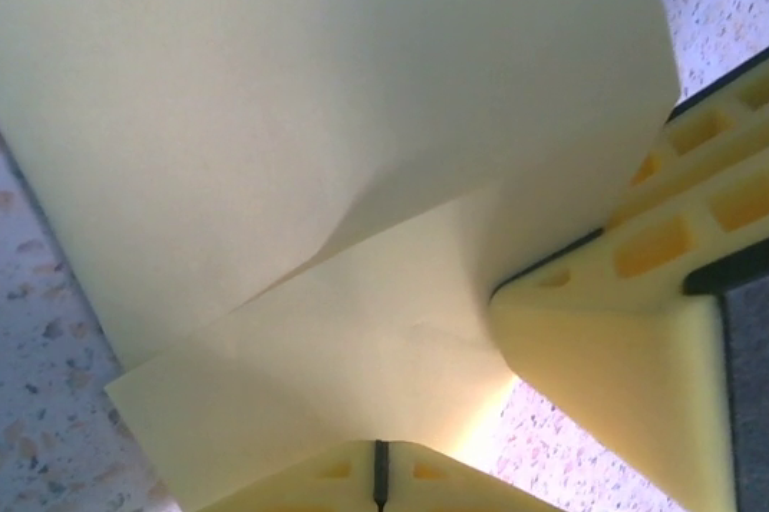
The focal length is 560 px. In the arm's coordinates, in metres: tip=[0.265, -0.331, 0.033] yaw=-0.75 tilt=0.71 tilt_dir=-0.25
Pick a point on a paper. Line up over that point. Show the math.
Paper: pixel (346, 139)
Going straight down, the gripper lands at: (330, 436)
Error right in the picture: about 0.002 m
Error up in the picture: about 0.055 m
Picture right, in the arm's axes = (cos(yaw), sin(yaw)) = (cos(-0.75), sin(-0.75)) = (0.732, -0.682)
Picture up, in the arm's axes = (-sin(yaw), cos(yaw)) = (0.682, 0.732)
Move = error right * picture right + error up * picture up = 0.002 * (0.732, -0.682) + 0.055 * (0.682, 0.732) = (0.039, 0.039) m
Target = tip + move = (0.265, -0.331) + (0.039, 0.039) = (0.304, -0.292) m
Length of the move = sqrt(0.039^2 + 0.039^2) = 0.055 m
Already lined up (within 0.02 m)? 0.055 >= 0.02, so no
